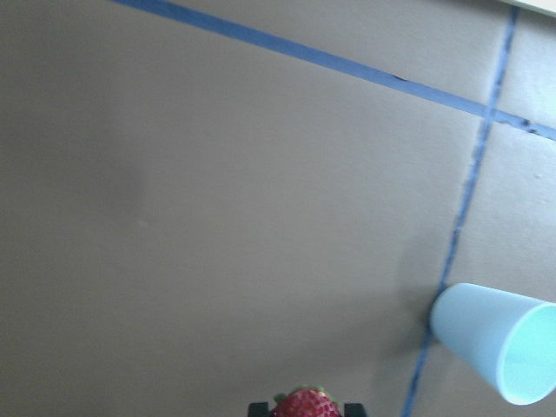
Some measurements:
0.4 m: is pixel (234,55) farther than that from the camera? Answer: No
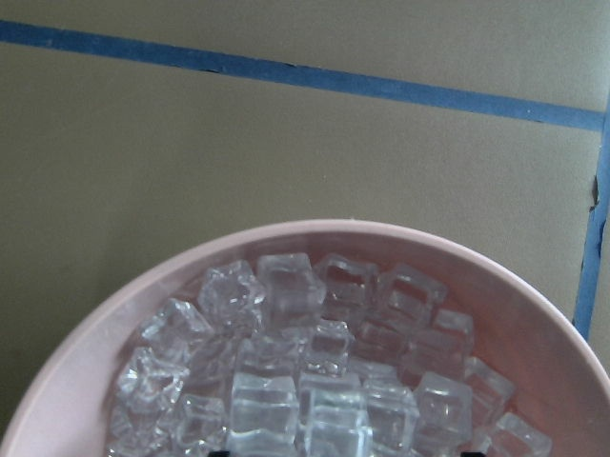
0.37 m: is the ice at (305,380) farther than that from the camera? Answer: No
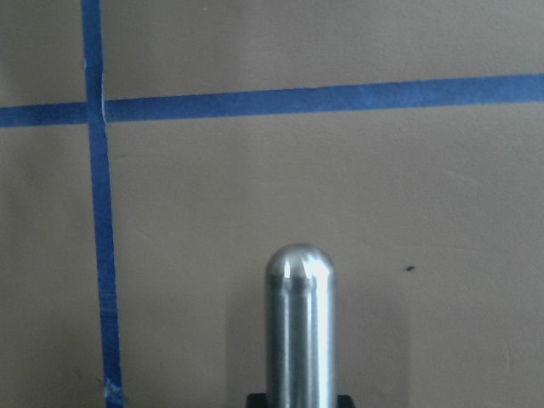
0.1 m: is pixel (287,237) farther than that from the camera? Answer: Yes
